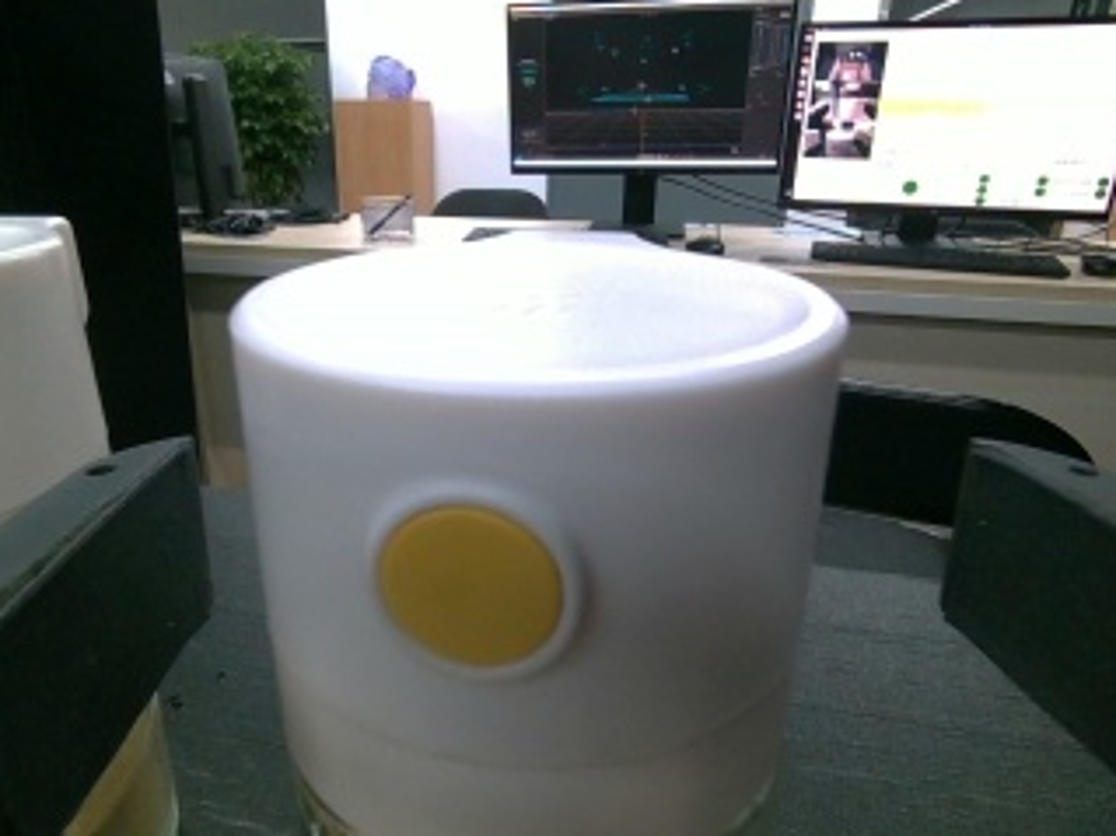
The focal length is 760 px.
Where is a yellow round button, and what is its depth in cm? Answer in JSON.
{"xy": [467, 568], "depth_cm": 5.6}
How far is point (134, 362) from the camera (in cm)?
136.3
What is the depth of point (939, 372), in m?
1.346
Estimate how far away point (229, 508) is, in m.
0.301
